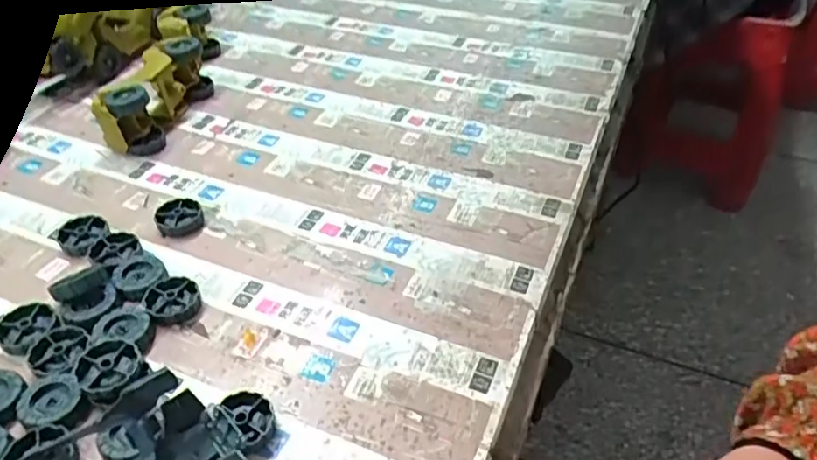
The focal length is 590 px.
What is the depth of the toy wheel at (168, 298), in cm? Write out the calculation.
Edge pixels: (141, 302), (202, 302)
Physical span ≈ 4.6 cm
Span in pixels = 202 − 141 = 61 px
Depth = focal length × physical span ÷ span in pixels = 590 × 4.6 ÷ 61 = 44.5 cm
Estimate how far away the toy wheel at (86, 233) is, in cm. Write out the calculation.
Edge pixels: (63, 252), (101, 217)
Physical span ≈ 4.2 cm
Span in pixels = √((101 − 63)² + (252 − 217)²) = 52 px
Depth = focal length × physical span ÷ span in pixels = 590 × 4.2 ÷ 52 = 47.7 cm
